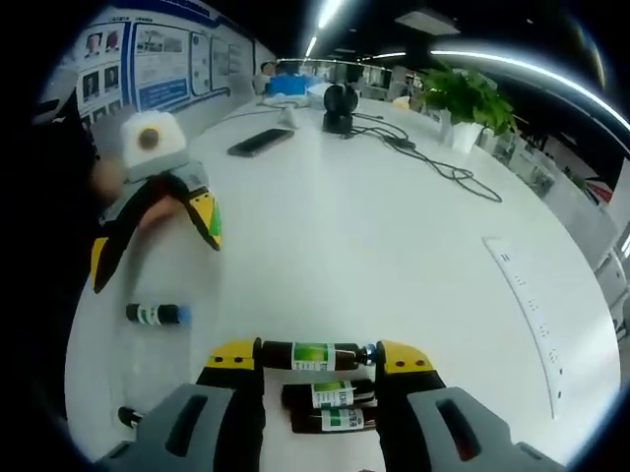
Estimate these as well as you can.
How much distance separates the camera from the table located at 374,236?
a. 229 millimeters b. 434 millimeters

a.

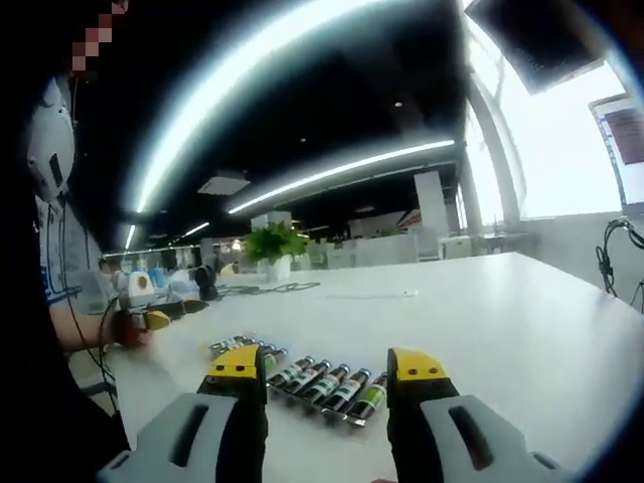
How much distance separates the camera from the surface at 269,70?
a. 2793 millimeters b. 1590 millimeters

b.

